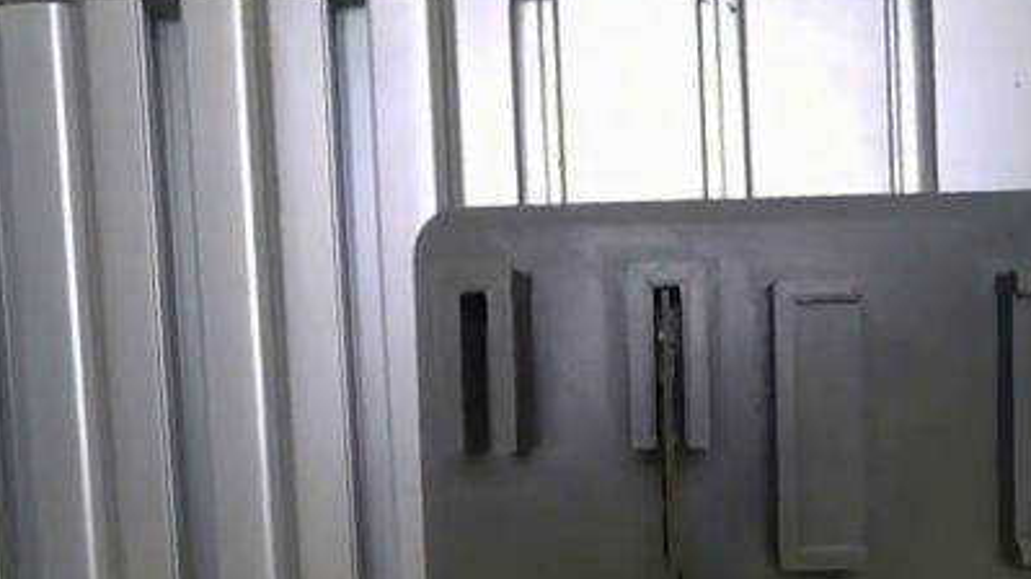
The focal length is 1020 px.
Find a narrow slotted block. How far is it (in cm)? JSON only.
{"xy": [822, 391], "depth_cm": 20.2}
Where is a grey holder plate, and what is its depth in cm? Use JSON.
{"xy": [978, 536], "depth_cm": 21.0}
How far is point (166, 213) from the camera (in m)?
0.221
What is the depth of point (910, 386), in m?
0.209
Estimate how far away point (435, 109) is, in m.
0.217
